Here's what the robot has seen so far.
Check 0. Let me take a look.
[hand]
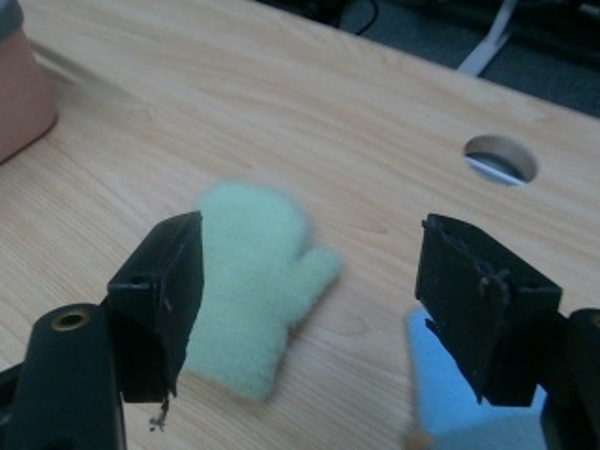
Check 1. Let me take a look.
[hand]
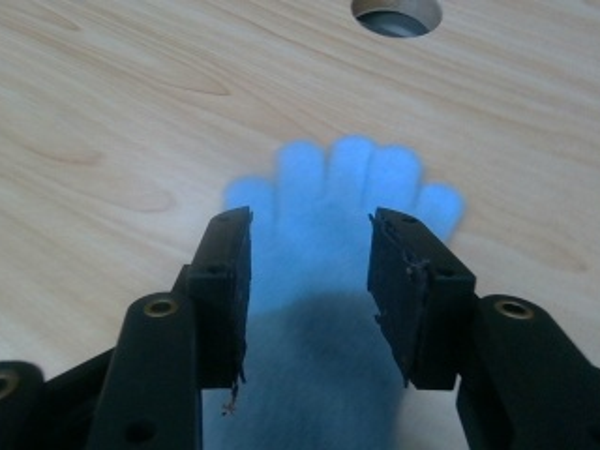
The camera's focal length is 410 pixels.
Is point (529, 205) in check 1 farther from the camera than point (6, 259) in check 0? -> No.
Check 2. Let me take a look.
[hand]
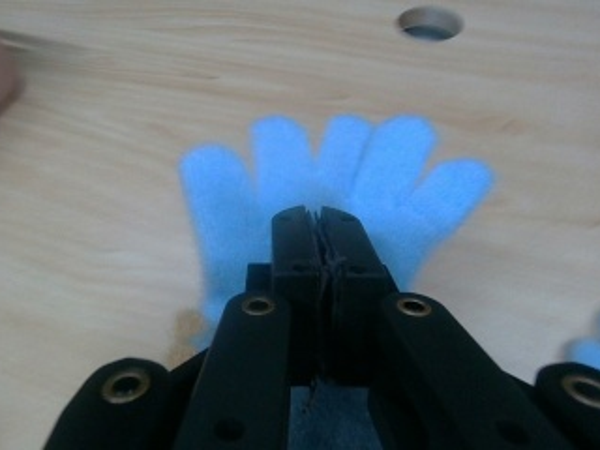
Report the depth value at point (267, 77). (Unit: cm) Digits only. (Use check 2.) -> 29.8
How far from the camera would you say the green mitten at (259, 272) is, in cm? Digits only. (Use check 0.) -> 20.7
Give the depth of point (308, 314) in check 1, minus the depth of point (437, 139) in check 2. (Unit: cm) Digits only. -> -14.8
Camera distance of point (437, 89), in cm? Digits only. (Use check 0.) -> 34.2
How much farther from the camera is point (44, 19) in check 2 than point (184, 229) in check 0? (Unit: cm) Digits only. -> 26.3
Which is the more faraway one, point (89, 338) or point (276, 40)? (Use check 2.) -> point (276, 40)
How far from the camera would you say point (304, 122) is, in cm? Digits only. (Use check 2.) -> 27.1
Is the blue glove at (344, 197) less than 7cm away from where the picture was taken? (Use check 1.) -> No.
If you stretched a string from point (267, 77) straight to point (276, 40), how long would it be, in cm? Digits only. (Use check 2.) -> 4.8
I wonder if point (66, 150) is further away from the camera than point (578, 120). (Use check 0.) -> No.
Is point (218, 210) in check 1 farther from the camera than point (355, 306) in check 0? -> No.
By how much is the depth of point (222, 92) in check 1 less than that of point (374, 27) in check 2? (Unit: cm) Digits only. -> 13.9
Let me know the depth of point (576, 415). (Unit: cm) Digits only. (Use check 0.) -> 6.4
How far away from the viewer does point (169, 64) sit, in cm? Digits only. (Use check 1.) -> 20.2
